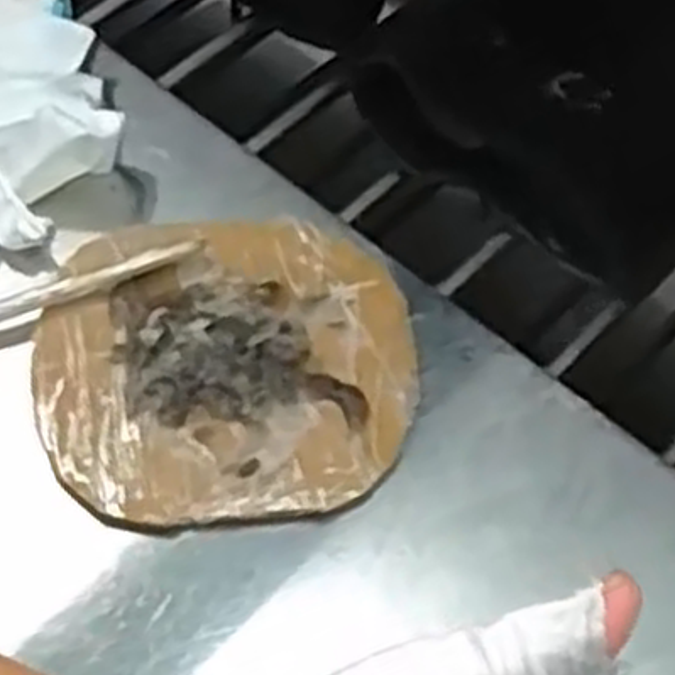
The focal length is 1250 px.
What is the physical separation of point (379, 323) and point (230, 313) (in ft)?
0.207

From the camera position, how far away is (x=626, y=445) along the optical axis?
511 mm

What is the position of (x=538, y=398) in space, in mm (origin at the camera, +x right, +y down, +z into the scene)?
(84, 25, 520)

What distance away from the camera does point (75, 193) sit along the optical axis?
0.569 m

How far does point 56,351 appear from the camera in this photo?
513 mm

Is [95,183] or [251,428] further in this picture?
[95,183]

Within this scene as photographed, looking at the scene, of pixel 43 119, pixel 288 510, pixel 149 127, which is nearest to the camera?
pixel 288 510

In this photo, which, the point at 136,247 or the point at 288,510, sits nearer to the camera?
the point at 288,510

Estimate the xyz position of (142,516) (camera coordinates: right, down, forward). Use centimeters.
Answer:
(-7.4, 6.8, 47.2)

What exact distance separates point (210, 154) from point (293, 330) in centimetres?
12.1

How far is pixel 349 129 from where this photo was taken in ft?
3.035

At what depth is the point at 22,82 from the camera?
54.9cm

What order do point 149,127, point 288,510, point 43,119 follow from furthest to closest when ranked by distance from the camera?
point 149,127
point 43,119
point 288,510

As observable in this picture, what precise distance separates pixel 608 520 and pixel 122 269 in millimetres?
225

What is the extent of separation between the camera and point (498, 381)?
524mm

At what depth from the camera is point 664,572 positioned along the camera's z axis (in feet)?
1.607

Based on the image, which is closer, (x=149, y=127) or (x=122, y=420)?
(x=122, y=420)

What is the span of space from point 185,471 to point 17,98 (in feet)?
0.599

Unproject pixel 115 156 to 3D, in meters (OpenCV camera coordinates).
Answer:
(-0.102, -0.083, 0.573)

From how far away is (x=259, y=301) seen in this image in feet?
1.710

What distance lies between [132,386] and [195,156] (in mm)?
135

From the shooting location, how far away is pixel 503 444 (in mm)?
515

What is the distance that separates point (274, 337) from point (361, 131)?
1.468 ft
